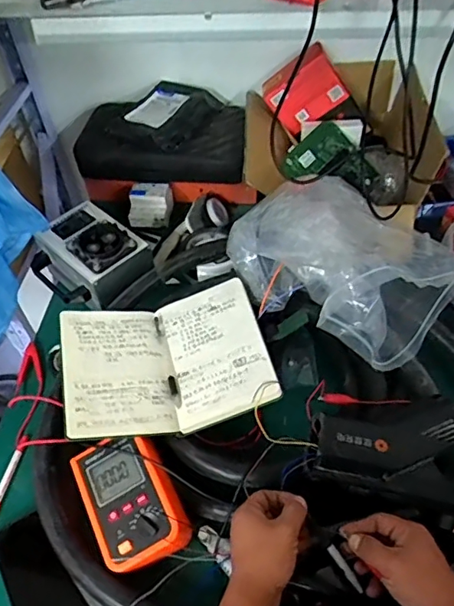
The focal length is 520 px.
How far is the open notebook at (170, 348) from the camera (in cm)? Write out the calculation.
Opposite edges: (63, 392), (268, 351)
Real span ≈ 29.1 cm
Span in pixels = √((268 - 63)² + (392 - 351)²) = 209 px
Depth = focal length · real span / span in pixels = 520 · 29.1 / 209 = 72.4 cm
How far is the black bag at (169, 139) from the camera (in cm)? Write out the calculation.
Opposite edges: (74, 144), (244, 143)
Real span ≈ 33.4 cm
Span in pixels = √((244 - 74)² + (144 - 143)²) = 170 px
Depth = focal length · real span / span in pixels = 520 · 33.4 / 170 = 102.2 cm
